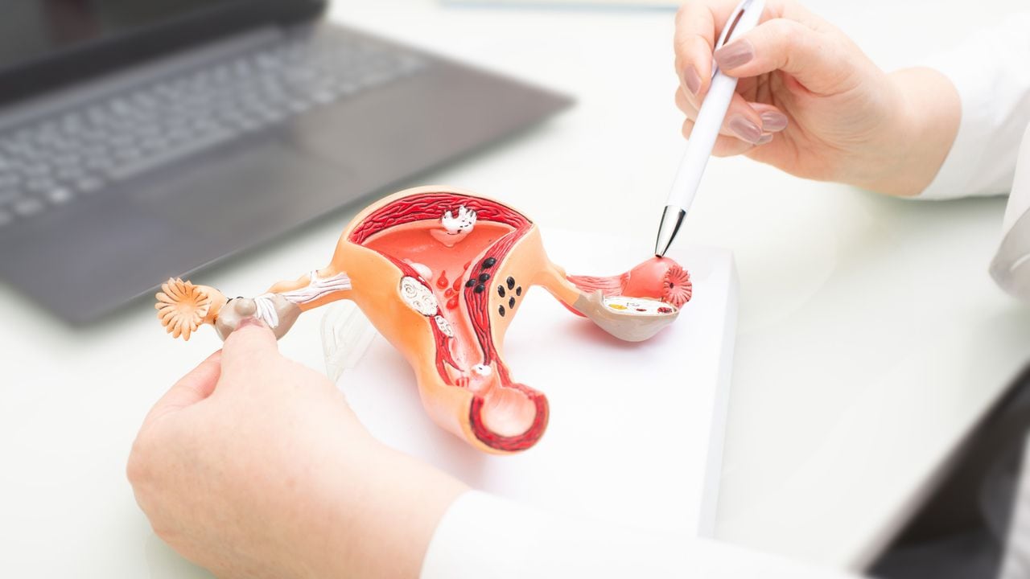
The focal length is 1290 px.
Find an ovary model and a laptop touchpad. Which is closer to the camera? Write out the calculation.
Ovary model: at (449, 302), depth ≈ 47.9 cm
Laptop touchpad: at (246, 193), depth ≈ 63.9 cm
Compare the depths: 47.9 < 63.9
Closer: ovary model
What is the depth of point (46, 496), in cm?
48.3
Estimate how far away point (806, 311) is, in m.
0.538
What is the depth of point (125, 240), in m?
0.599
